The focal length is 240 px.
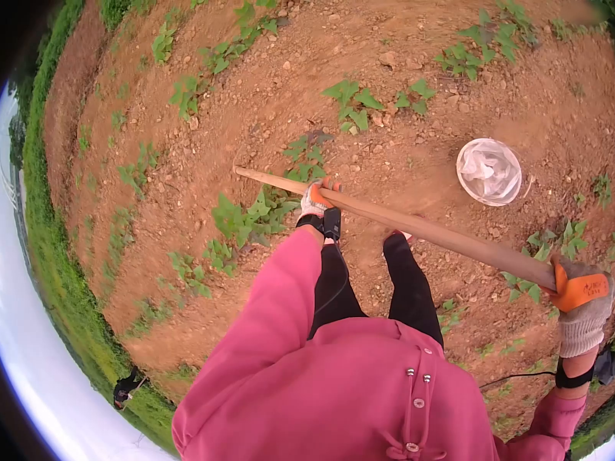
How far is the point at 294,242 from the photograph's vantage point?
1.357 feet

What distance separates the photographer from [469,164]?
676 mm

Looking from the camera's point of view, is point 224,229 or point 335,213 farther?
point 224,229

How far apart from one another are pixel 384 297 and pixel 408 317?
537 mm

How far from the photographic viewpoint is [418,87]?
0.67 meters

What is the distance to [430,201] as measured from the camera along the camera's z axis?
978 mm

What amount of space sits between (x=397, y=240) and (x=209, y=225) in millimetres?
1073

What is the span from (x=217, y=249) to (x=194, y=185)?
445mm

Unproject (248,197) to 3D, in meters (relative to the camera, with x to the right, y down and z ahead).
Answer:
(-0.290, -0.158, 1.132)

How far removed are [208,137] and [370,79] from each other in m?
0.87

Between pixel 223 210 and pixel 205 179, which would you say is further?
pixel 205 179

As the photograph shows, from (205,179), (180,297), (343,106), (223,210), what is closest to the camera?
(343,106)

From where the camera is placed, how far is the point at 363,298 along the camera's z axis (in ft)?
3.77

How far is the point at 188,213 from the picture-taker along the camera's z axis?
142.6cm

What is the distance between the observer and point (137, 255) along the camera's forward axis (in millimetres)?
1686

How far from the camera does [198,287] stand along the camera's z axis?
4.086ft

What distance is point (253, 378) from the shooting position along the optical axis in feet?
0.58

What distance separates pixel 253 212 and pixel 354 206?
59.4 centimetres

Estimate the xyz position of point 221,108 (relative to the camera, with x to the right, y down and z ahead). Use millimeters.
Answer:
(-462, -622, 1047)

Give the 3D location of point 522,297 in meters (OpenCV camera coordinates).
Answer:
(1.281, 0.425, 0.937)

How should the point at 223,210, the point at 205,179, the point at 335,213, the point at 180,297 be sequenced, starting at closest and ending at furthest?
the point at 335,213
the point at 223,210
the point at 205,179
the point at 180,297

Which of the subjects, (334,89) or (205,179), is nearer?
(334,89)

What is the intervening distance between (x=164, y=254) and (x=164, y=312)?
0.54 metres
